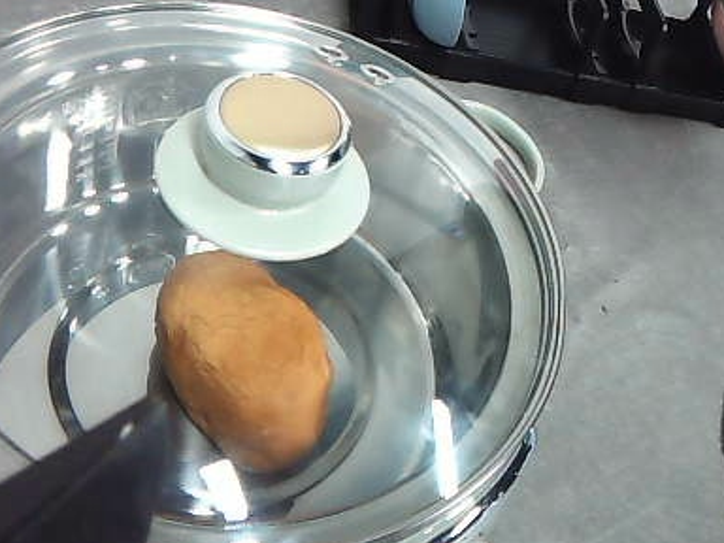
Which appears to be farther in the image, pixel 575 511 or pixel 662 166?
pixel 662 166

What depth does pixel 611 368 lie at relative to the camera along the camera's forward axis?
1.636ft

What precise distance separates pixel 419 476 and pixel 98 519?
190mm

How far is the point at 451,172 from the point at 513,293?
0.070 m

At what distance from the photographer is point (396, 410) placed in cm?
40.6

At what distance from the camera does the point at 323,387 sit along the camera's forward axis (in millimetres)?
338

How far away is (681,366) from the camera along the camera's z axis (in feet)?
1.684

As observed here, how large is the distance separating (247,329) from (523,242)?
0.117m

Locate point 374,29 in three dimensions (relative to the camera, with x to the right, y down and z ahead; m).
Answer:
(0.008, -0.171, 0.597)

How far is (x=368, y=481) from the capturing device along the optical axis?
0.373 m

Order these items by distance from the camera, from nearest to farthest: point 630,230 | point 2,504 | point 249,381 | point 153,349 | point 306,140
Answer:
point 2,504
point 306,140
point 249,381
point 153,349
point 630,230

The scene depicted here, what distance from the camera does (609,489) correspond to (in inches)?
17.76

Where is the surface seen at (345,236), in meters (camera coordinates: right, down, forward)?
(-0.005, -0.012, 0.285)

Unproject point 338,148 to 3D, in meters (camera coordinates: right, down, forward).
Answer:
(-0.008, -0.040, 0.274)

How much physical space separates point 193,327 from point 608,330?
0.281m

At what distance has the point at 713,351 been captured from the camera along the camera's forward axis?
527 mm

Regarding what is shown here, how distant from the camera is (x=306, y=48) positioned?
0.382 meters

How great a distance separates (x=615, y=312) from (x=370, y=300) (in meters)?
0.181

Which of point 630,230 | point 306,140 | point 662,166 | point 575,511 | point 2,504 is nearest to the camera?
point 2,504

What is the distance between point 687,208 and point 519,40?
0.613 feet

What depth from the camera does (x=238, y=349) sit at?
0.329 metres

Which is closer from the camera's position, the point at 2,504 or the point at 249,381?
the point at 2,504

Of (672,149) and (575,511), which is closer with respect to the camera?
(575,511)
